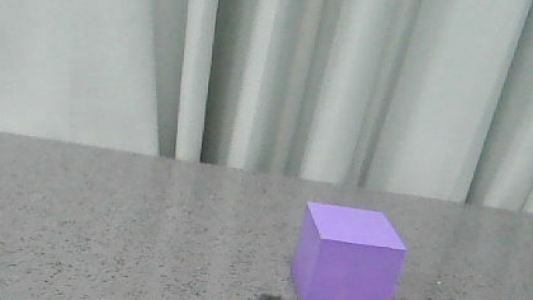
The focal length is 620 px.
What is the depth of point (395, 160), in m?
0.71
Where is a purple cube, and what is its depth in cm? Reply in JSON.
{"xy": [349, 253], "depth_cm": 41.8}
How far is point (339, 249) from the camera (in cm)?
41.6
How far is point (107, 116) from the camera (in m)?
0.65
